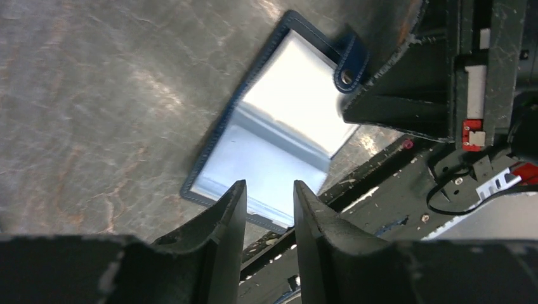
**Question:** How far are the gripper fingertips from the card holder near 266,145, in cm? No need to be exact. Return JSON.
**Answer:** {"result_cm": 7}

